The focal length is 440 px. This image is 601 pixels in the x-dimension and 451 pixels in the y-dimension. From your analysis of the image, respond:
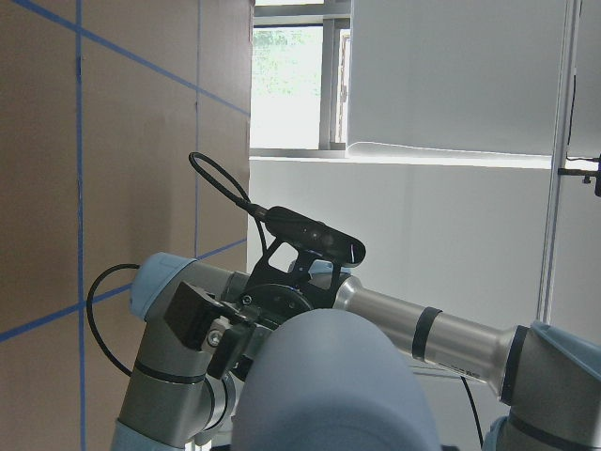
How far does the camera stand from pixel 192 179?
39.79 inches

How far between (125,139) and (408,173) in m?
1.94

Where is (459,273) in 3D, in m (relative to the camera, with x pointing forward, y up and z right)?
(2.454, -0.262, 0.896)

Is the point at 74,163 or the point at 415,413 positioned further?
the point at 74,163

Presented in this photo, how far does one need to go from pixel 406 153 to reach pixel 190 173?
67.26 inches

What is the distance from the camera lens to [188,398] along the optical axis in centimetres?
44.0

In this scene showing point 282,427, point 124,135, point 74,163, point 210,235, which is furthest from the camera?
point 210,235

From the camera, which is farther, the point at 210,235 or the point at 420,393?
the point at 210,235

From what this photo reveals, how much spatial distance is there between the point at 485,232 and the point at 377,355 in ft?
7.93

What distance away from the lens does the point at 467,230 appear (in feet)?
7.93

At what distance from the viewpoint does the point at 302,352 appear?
0.624 ft

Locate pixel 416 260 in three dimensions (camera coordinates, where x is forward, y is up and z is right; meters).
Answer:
(2.496, -0.191, 0.664)

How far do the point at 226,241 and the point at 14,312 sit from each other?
73.6 cm

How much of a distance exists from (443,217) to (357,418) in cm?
241.9

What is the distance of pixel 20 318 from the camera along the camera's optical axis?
0.55m

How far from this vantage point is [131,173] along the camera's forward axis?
76.9 centimetres

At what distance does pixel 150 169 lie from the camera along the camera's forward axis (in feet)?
2.72

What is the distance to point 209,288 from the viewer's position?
451 millimetres

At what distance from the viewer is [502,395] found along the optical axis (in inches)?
18.15

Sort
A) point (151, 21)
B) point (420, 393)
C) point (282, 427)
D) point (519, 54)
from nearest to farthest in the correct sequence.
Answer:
point (282, 427) → point (420, 393) → point (151, 21) → point (519, 54)

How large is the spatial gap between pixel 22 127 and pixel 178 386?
14.50 inches

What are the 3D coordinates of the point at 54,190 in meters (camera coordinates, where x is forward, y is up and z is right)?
(0.591, 0.050, -0.333)
